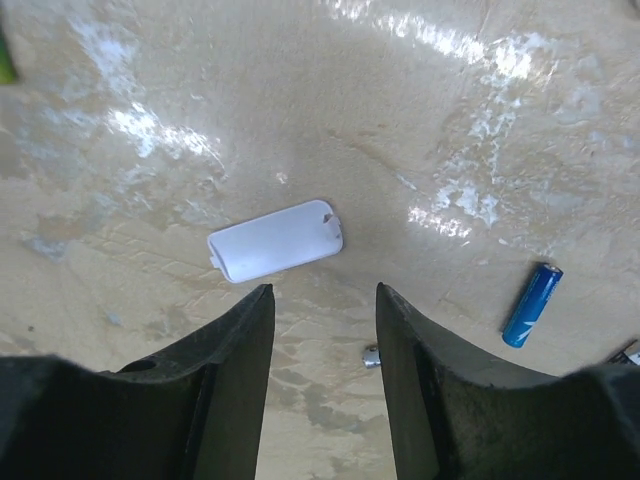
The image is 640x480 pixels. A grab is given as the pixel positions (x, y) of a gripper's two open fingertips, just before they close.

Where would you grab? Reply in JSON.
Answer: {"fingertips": [[495, 295], [559, 309]]}

